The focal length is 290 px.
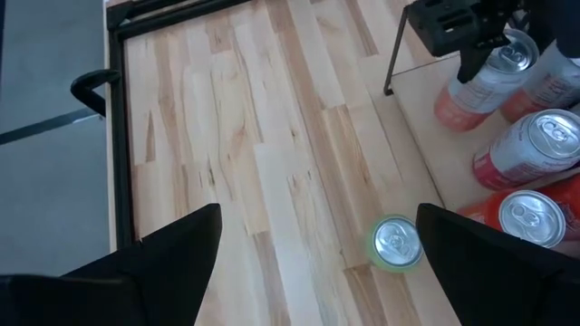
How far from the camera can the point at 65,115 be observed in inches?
64.56

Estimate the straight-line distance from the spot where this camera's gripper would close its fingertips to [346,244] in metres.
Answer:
0.355

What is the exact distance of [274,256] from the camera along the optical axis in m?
0.452

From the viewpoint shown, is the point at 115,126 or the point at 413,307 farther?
the point at 115,126

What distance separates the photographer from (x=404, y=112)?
1.514ft

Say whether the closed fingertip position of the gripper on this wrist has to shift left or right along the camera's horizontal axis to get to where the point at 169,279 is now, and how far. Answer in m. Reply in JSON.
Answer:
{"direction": "left", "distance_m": 0.040}

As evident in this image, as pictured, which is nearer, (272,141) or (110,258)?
(110,258)

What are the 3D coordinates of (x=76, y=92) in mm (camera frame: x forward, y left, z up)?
(571, 425, 145)

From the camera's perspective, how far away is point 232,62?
59.5 cm

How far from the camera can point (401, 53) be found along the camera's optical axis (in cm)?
54.4

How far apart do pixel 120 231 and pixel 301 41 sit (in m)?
0.484

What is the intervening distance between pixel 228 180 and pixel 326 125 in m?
0.196

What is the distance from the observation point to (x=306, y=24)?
60.4 centimetres

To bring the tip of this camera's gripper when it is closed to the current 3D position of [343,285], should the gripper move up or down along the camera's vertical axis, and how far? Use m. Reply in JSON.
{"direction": "down", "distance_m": 0.154}

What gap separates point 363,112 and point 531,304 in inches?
18.78

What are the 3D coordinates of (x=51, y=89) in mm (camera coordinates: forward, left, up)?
(1725, 1437, 459)

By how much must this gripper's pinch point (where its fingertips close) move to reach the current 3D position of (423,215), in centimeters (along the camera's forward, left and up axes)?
(-0.6, -3.6, 0.2)

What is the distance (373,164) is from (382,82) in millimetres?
161

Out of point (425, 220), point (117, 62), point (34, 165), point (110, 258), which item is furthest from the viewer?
point (34, 165)

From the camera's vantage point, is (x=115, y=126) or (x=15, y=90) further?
(x=15, y=90)

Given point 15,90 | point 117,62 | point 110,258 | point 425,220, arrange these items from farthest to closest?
1. point 15,90
2. point 117,62
3. point 425,220
4. point 110,258

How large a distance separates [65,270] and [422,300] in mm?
1563

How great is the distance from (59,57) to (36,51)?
19.2cm

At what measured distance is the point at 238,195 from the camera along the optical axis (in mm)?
494

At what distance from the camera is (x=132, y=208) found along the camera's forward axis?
1.674 ft

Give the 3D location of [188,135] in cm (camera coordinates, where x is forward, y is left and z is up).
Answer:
(54.8, 19.4, 5.8)

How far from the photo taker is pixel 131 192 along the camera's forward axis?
0.522 meters
